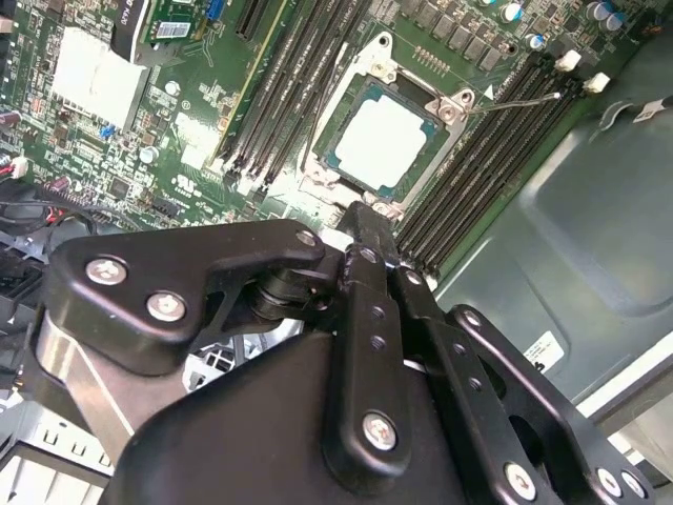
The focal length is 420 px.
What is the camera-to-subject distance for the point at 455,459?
72 mm

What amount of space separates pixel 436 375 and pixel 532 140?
0.683ft

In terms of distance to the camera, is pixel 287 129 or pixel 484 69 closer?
pixel 484 69

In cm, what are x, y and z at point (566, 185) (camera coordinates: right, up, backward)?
(13.0, 3.6, -23.2)

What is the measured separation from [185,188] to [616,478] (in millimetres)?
262

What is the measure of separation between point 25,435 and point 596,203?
0.372m

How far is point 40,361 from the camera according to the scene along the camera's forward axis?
0.241 ft

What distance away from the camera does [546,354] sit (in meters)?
0.181

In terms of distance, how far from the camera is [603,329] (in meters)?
0.158

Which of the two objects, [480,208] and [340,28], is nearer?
[340,28]

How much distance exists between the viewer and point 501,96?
0.779ft

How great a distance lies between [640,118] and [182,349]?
0.768ft

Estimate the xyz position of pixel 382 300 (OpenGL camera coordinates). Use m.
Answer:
(0.011, -0.012, -0.098)

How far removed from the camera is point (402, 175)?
256mm

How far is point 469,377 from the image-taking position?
0.281 ft

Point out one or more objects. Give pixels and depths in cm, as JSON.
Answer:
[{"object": "cpu", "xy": [384, 138], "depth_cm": 24.4}, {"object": "thin metal lever", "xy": [547, 98], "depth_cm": 23.3}]

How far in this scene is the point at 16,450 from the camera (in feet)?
0.900

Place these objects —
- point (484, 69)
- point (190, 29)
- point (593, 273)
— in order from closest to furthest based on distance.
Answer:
point (593, 273) → point (190, 29) → point (484, 69)
